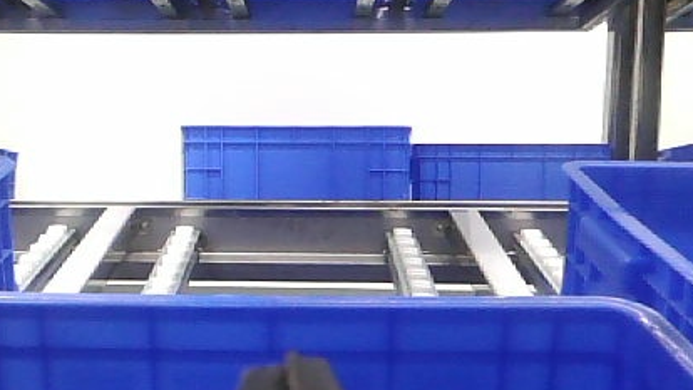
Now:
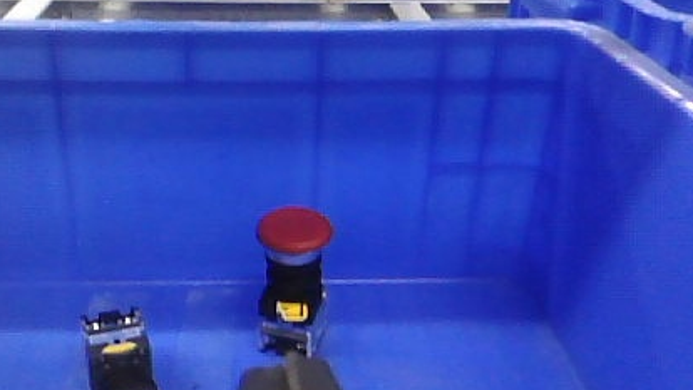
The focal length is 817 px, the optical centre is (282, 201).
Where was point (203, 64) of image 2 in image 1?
[284, 335]
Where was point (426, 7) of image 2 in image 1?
[484, 215]
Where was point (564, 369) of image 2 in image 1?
out of view
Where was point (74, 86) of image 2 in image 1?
[168, 353]
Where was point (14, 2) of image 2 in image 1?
[100, 210]
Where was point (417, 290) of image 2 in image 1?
out of view
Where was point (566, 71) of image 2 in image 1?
[623, 348]
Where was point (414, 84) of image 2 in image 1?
[479, 355]
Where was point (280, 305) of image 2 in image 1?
out of view
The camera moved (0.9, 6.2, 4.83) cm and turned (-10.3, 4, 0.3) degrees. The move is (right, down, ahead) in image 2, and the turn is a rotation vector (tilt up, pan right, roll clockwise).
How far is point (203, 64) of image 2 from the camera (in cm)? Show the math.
In image 1: (284, 335)
Lens distortion: small
Corrected for the turn = (284, 335) rotated by (10.3, -4, -0.3) degrees = (227, 187)
Shift in y = 187 - 64 = 123 px
Pixels from centre = 187 - 201 = -14 px
Depth = (focal length * move down - pixels from centre * move ahead) / shift = (817 * 6.2 - (-14) * 4.83) / 123 = (5065.4 - (-67.62)) / 123 = 5133.02 / 123 = 41.7 cm
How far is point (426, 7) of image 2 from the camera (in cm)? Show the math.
In image 1: (484, 215)
Lens distortion: small
Corrected for the turn = (484, 215) rotated by (10.3, -4, -0.3) degrees = (426, 67)
Shift in y = 67 - 7 = 60 px
Pixels from centre = 67 - 201 = -134 px
Depth = (focal length * move down - pixels from centre * move ahead) / shift = (817 * 6.2 - (-134) * 4.83) / 60 = (5065.4 - (-647.22)) / 60 = 5712.62 / 60 = 95.2 cm
